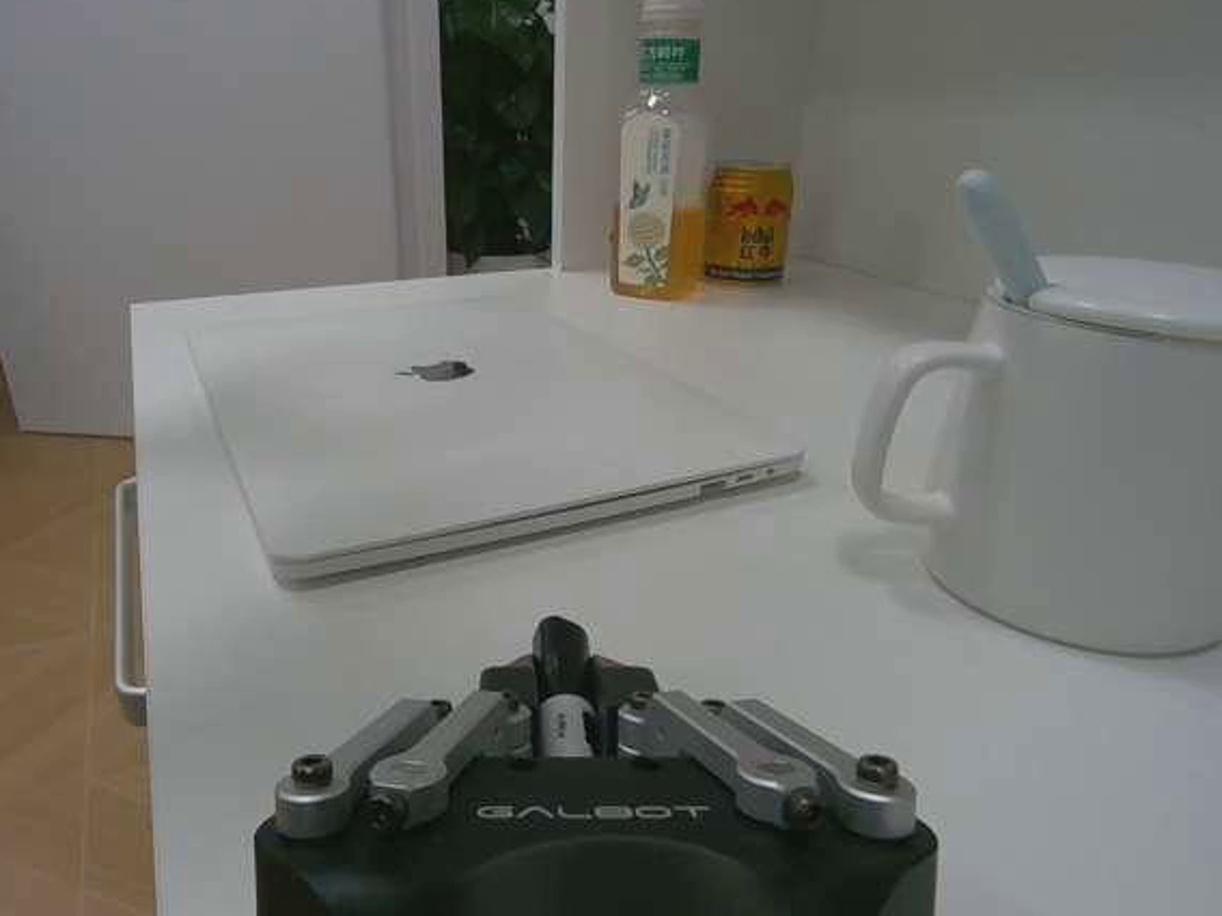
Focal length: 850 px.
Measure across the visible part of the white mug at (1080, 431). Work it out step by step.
Actual size ≈ 11.6 cm
Opposite edges: (1004, 622), (1149, 262)
Size in the image = √((1149 - 1004)² + (622 - 262)²) = 388 px
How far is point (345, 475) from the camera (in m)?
0.319
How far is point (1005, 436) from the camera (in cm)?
23.7
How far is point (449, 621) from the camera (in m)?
0.254
